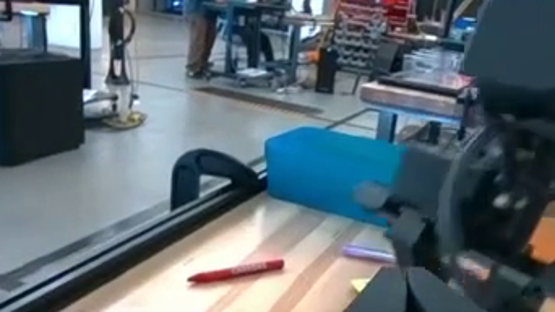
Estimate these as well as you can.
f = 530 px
How far does the spot at <531, 182> lie from the point of view of this shot?
0.26 m
Please report the distance between the lens and the spot at <124, 174>.
3.31 m
Tell me the depth offset from the spot at <49, 127> to the spot at <166, 67>.
2.34 m
Of the two, the spot at <10, 249> and the spot at <159, 65>, which one is farther back?
The spot at <159, 65>
